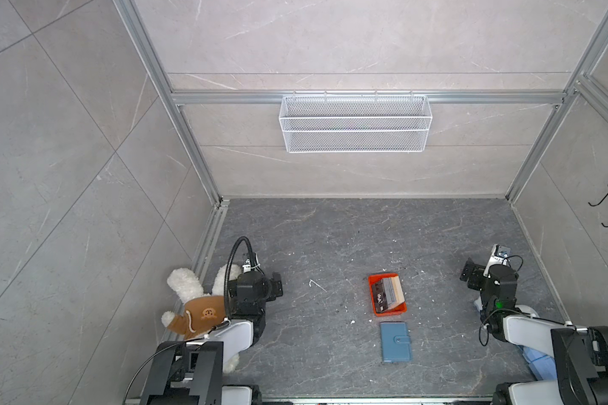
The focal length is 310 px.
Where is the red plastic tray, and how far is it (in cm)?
(373, 279), 95.9 cm
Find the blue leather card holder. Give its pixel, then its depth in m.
(397, 344), 0.855 m
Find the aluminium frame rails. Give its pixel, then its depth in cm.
(557, 96), 94.8 cm
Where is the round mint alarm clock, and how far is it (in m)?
(525, 308), 0.904 m
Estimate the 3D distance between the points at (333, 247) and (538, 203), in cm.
76.8
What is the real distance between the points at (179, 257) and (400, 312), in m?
0.748
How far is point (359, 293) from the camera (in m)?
0.969
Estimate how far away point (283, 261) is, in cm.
104.6
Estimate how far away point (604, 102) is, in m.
0.790
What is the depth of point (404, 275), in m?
1.009
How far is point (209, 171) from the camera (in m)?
1.160
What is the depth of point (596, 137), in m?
0.858
